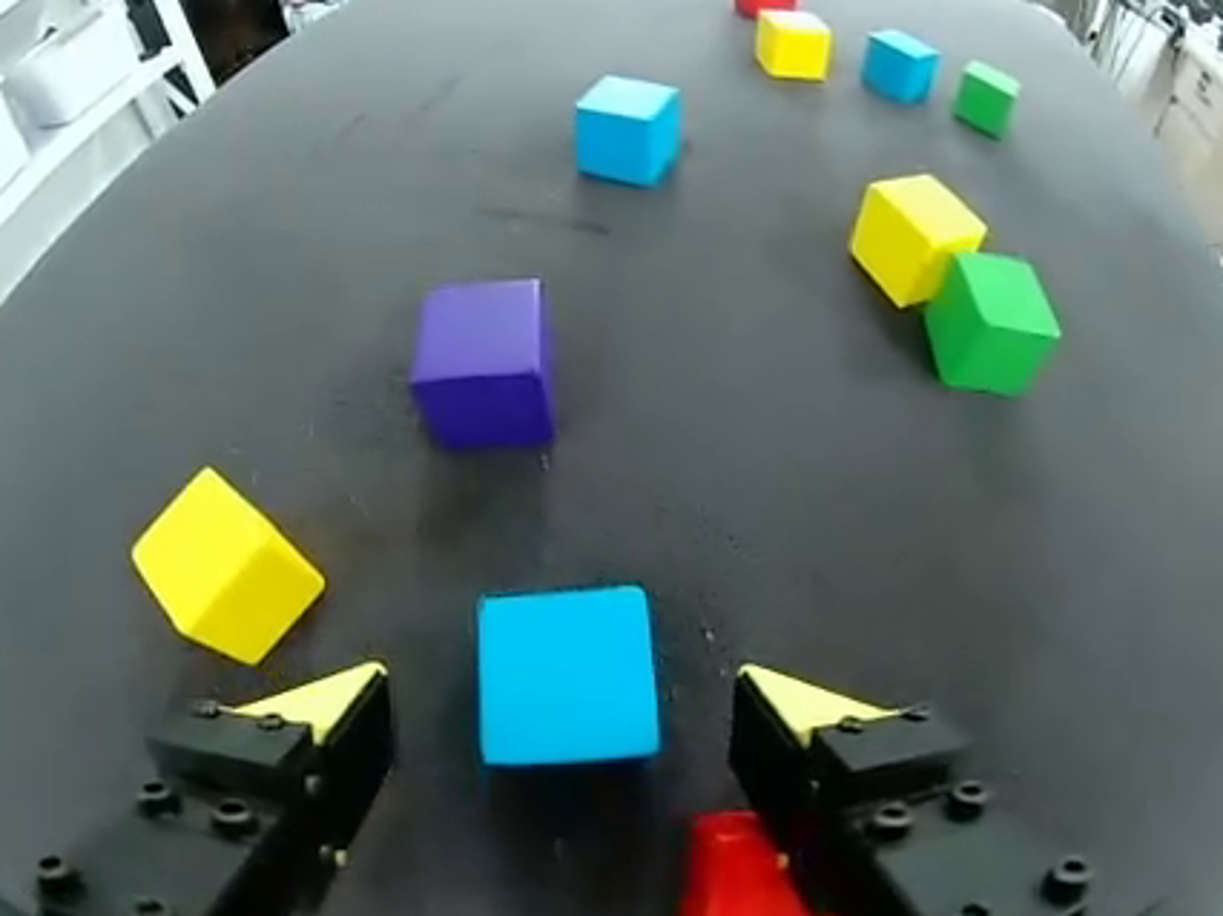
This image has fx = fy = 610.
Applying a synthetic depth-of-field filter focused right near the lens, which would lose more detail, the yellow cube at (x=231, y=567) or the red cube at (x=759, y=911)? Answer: the yellow cube
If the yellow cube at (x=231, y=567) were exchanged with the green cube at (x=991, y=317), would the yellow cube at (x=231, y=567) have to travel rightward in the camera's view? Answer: yes
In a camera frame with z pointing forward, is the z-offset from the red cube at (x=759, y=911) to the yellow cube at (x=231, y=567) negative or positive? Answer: positive
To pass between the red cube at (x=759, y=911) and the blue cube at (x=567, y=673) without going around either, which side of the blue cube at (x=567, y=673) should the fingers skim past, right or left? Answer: right
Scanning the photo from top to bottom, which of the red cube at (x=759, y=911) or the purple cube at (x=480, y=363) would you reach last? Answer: the red cube
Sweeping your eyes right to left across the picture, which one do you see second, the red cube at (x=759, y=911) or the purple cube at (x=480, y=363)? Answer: the purple cube
